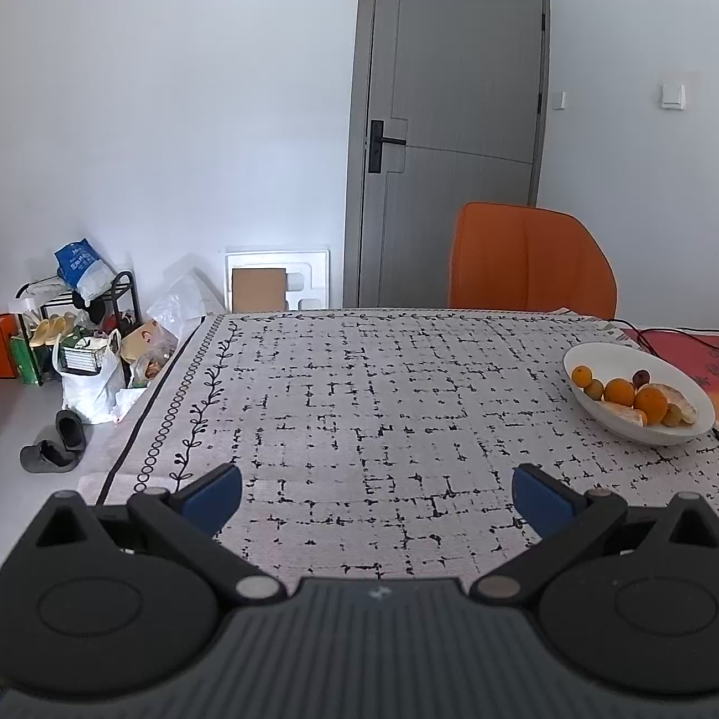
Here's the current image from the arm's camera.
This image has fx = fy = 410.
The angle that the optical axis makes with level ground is 29 degrees.
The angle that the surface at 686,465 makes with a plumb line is 90 degrees.
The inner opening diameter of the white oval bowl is 19.3 centimetres.
